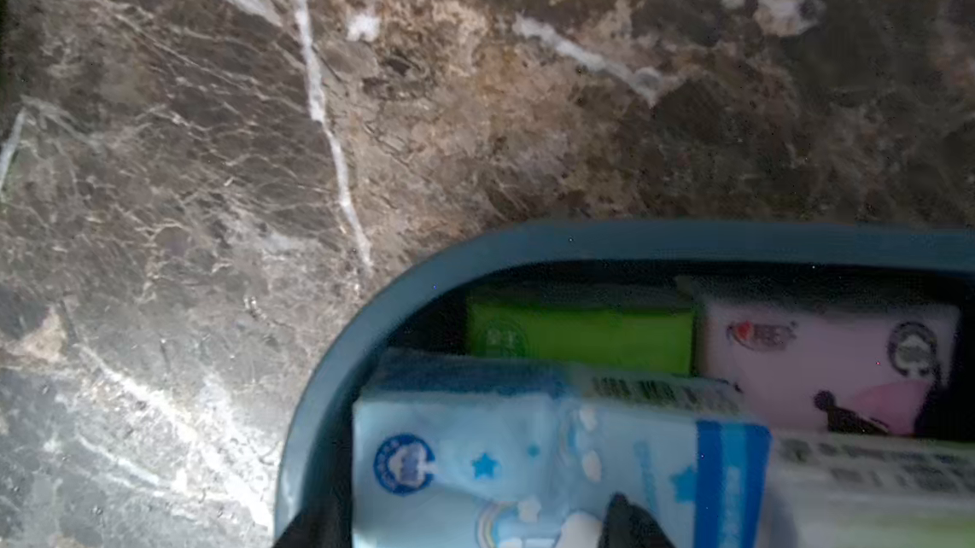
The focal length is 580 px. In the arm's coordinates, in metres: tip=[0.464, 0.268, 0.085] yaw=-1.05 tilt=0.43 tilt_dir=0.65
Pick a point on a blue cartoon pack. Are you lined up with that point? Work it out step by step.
Blue cartoon pack: at (476, 473)
Spot straight below the gripper: (468, 518)
Offset right in the picture ≈ 0.001 m
Offset up in the picture ≈ 0.006 m
Picture right, in the arm's axes = (cos(yaw), sin(yaw)) = (cos(-1.05), sin(-1.05)) = (0.498, -0.867)
Picture up, in the arm's axes = (-sin(yaw), cos(yaw)) = (0.867, 0.498)
Move = offset right * picture right + offset up * picture up = 0.001 * (0.498, -0.867) + 0.006 * (0.867, 0.498) = (0.006, 0.002) m
Goal = tip + move = (0.464, 0.268) + (0.006, 0.002) = (0.470, 0.270) m
Length of the move = sqrt(0.006^2 + 0.002^2) = 0.006 m
Lined up (within 0.02 m)? 0.006 < 0.02, so yes
